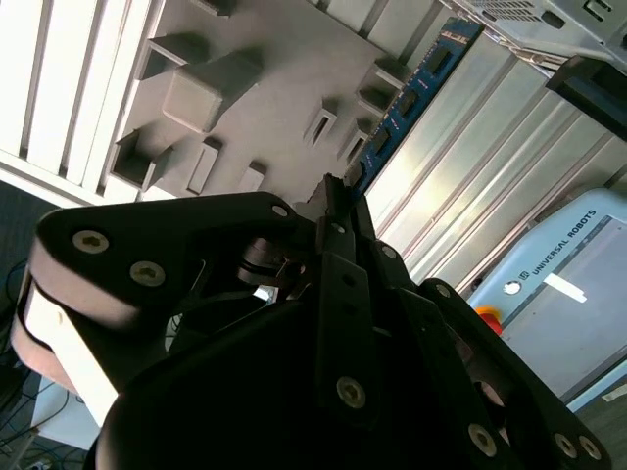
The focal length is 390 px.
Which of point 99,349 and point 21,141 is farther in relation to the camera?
point 21,141

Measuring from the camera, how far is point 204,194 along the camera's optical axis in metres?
0.394

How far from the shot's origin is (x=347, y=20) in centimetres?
31.1

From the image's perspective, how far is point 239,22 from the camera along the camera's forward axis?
0.312 m

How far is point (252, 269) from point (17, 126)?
393 mm

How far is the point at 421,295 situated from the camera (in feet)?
0.410

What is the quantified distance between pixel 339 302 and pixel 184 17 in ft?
1.032

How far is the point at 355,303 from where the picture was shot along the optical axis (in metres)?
0.090

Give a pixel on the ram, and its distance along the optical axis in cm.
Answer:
(411, 96), 14.3 cm

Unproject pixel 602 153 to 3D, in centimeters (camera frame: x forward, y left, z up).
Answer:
(35.3, -26.8, 7.2)

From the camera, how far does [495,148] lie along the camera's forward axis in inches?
14.08

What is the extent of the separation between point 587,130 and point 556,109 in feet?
0.122

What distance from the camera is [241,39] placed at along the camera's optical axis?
1.045 ft

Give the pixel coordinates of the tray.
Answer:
(257, 82)

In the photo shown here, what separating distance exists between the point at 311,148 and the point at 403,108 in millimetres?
223

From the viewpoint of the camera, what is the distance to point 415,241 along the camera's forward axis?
41.5cm

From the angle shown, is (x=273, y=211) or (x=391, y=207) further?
(x=391, y=207)

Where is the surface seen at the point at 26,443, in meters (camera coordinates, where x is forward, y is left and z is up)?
(1.913, 1.420, -1.052)

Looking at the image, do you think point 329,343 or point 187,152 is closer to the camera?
point 329,343
